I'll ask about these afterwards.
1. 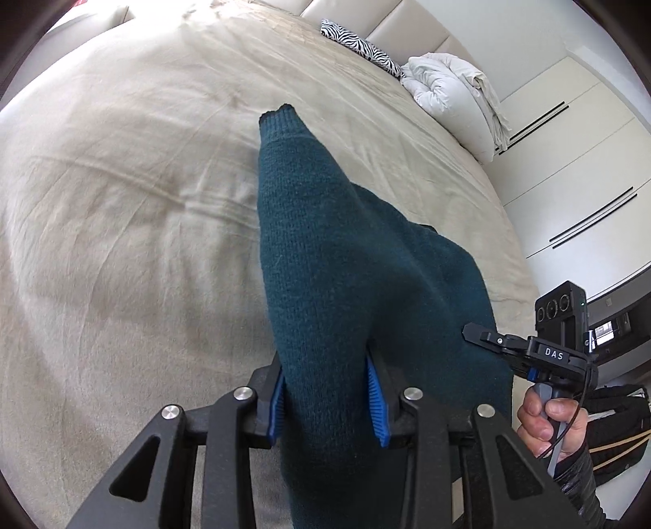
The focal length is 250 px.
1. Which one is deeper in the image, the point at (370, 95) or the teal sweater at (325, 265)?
point at (370, 95)
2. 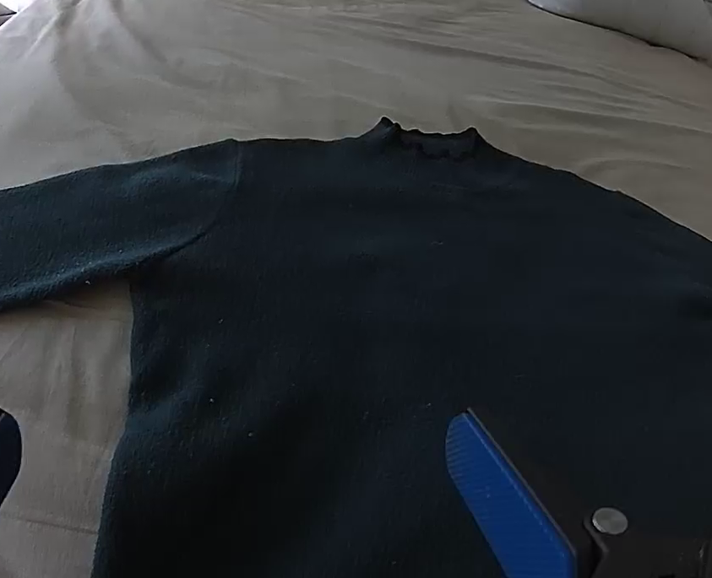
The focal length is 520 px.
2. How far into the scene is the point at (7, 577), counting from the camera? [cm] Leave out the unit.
17
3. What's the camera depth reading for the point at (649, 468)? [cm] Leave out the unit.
28
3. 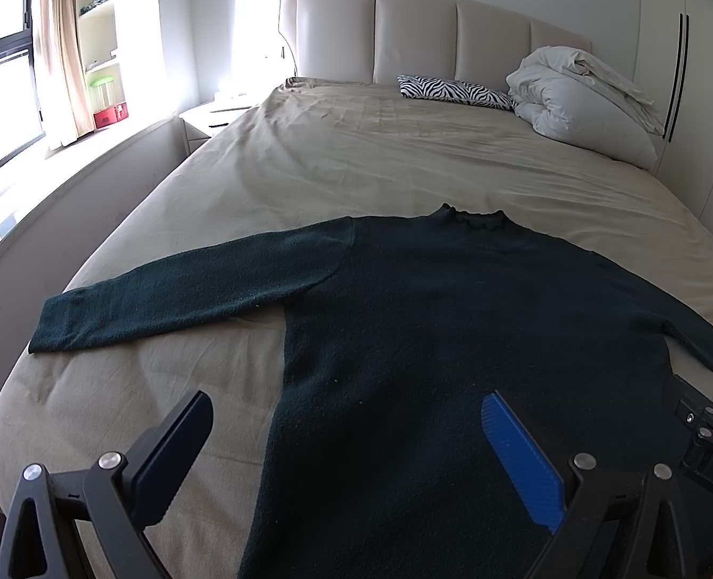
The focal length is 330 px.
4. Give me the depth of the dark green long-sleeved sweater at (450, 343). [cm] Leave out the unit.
30
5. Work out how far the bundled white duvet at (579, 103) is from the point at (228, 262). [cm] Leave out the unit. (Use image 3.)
133
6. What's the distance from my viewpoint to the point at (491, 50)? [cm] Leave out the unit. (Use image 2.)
79
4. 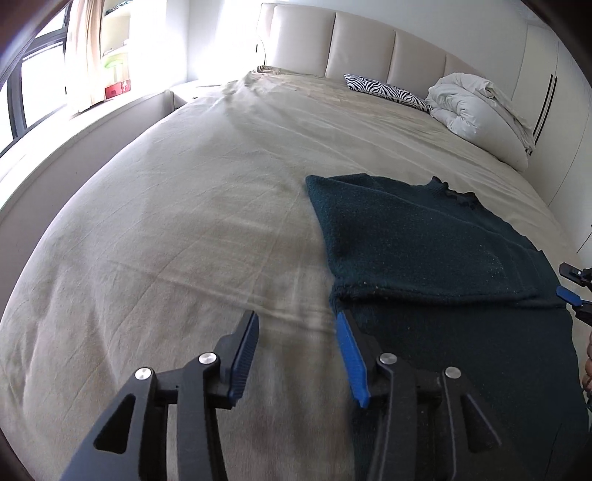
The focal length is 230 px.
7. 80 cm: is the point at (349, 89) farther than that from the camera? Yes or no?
yes
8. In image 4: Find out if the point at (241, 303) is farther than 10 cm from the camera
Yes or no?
yes
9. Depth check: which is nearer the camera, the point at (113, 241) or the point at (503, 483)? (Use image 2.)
point at (503, 483)
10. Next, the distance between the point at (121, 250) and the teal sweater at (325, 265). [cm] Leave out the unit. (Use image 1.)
12
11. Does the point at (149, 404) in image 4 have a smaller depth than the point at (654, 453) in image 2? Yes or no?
yes
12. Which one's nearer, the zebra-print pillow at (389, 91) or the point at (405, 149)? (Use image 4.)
point at (405, 149)
